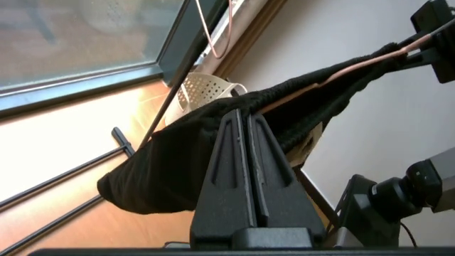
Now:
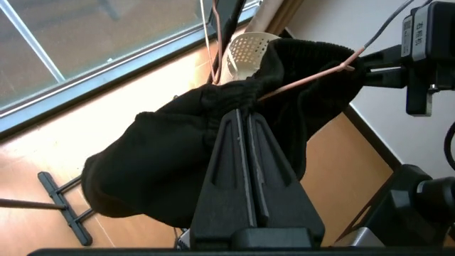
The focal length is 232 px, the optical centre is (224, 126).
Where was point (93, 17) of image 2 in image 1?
[31, 25]
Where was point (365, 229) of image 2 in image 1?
[344, 229]
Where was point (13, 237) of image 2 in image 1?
out of view
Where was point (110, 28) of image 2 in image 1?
[49, 43]
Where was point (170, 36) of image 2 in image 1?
[115, 68]
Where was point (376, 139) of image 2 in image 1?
[306, 180]
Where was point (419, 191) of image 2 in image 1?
[374, 193]
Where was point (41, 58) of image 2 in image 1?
out of view
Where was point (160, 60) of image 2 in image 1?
[100, 90]
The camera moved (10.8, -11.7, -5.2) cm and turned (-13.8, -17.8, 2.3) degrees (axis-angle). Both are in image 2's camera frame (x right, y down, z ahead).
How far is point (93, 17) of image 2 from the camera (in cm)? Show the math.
In image 1: (31, 25)
Lens distortion: small
Corrected for the turn = (31, 25) rotated by (13.8, 17.8, -2.3) degrees = (111, -16)
Disparity in y = -16 - 17 = -33 px
Pixels from centre = -16 - 126 = -142 px
Depth = (focal length × move down - pixels from centre × move ahead) / disparity = (232 × (-11.7) - (-142) × (-5.2)) / (-33) = (-2714.4 - 738.4) / (-33) = -3452.8 / (-33) = 104.6 cm
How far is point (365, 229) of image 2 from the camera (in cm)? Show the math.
In image 1: (344, 229)
Lens distortion: small
Corrected for the turn = (344, 229) rotated by (13.8, 17.8, -2.3) degrees = (445, 177)
Disparity in x = 445 - 365 = 80 px
Pixels from centre = 445 - 224 = 221 px
Depth = (focal length × move right - pixels from centre × move ahead) / disparity = (232 × 10.8 - 221 × (-5.2)) / 80 = (2505.6 - (-1149.2)) / 80 = 3654.8 / 80 = 45.7 cm
